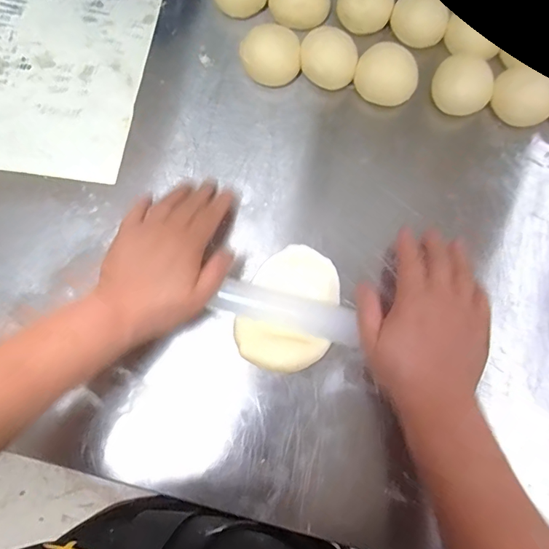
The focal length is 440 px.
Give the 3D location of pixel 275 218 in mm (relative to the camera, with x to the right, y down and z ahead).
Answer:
(1, -55, 437)

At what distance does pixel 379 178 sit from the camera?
1.476ft

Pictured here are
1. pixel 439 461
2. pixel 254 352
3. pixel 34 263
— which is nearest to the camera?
pixel 439 461

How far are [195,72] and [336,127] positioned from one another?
6.44 inches

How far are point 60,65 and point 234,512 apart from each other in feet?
1.570

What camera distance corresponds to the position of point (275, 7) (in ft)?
1.569

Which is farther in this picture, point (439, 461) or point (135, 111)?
point (135, 111)

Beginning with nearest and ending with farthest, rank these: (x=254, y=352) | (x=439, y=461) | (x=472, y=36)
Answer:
1. (x=439, y=461)
2. (x=254, y=352)
3. (x=472, y=36)

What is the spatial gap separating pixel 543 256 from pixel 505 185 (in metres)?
0.079

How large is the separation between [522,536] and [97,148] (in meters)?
0.467

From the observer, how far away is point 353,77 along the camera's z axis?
0.465m

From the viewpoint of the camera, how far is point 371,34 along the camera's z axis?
49.1cm

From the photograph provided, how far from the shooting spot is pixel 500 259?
0.407m

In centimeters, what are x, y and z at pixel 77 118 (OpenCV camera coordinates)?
(-20.5, -16.2, 46.2)

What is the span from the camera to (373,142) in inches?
18.07

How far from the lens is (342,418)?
0.385 m

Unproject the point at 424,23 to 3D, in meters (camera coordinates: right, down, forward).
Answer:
(0.158, -0.264, 0.469)

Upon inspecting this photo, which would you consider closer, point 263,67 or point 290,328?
point 290,328

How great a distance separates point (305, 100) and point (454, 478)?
376 mm

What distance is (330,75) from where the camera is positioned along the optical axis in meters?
0.464

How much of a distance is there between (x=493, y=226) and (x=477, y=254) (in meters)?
0.050

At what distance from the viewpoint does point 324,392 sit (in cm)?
39.2
